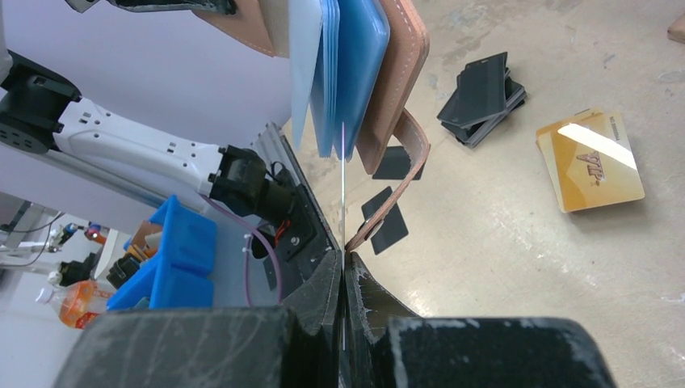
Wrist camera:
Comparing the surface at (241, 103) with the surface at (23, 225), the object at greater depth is the surface at (23, 225).
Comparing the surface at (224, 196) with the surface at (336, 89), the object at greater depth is the surface at (224, 196).
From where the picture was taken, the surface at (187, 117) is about seventy-four centimetres away.
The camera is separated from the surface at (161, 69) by sixty-seven centimetres.
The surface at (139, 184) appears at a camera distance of seventy-seven centimetres.
